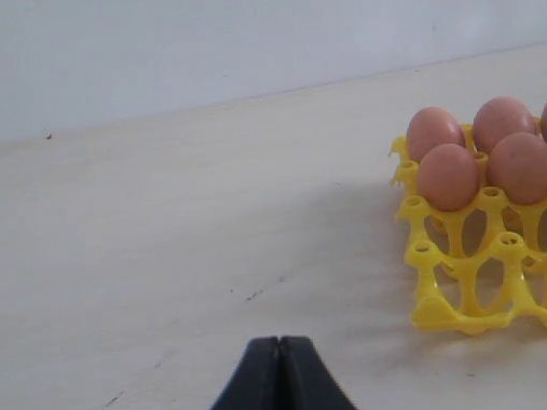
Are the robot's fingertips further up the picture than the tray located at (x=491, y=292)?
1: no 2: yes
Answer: 1
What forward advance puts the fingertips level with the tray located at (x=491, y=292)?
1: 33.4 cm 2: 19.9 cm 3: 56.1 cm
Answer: 2
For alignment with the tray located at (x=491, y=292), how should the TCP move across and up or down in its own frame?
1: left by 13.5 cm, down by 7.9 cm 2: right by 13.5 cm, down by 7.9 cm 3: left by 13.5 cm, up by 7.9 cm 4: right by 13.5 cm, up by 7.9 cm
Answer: 2
